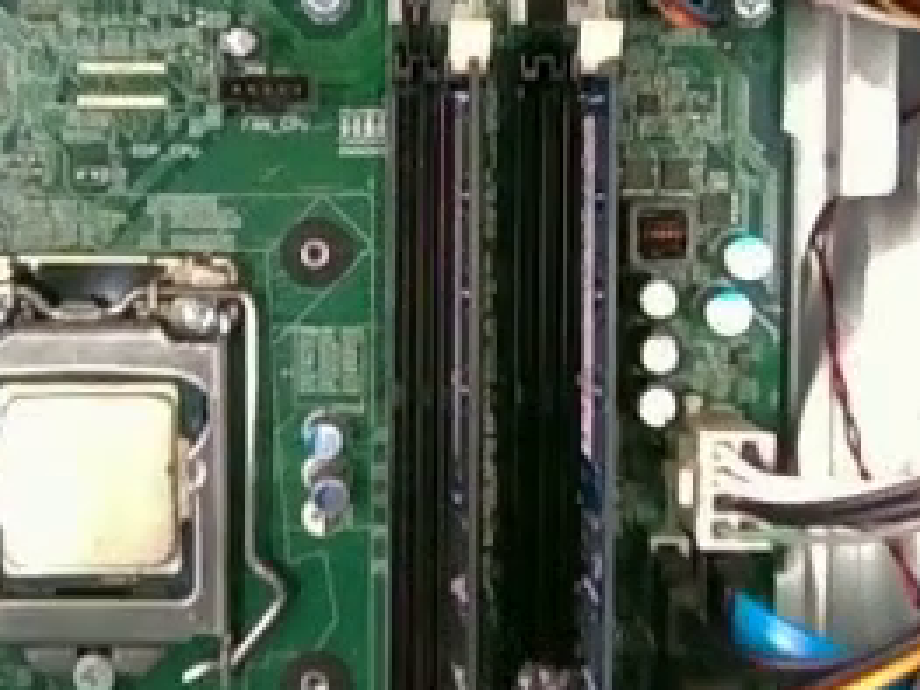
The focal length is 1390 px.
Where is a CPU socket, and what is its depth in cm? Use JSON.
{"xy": [106, 397], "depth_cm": 23.3}
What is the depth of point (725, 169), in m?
0.24
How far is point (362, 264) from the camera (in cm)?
23.9
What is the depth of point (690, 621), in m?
0.22
